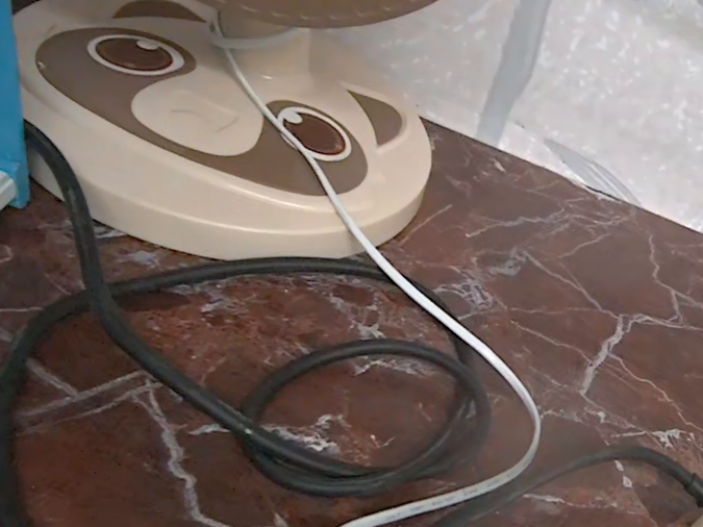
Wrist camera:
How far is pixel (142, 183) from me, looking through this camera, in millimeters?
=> 376
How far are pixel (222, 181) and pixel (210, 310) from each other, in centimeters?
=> 6.2
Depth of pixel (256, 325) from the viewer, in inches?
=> 14.0
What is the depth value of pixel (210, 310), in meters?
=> 0.357
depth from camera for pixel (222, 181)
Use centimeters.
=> 38.2
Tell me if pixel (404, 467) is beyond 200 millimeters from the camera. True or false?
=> true
